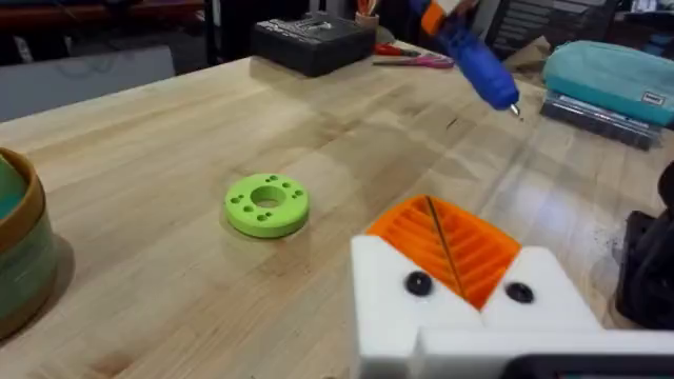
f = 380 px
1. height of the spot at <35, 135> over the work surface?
0 mm
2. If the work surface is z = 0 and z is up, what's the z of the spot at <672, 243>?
78 mm
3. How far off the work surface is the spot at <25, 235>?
79 mm
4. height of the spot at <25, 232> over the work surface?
80 mm
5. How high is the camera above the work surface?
283 mm
